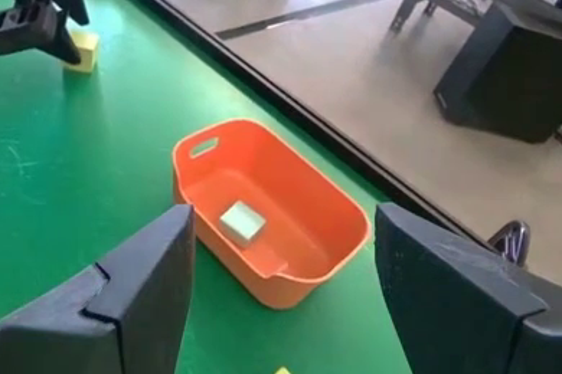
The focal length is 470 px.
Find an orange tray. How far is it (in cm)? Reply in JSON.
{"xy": [235, 161], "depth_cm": 43.4}
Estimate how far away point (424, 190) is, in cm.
201.7
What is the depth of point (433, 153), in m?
2.25
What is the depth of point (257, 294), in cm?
34.5
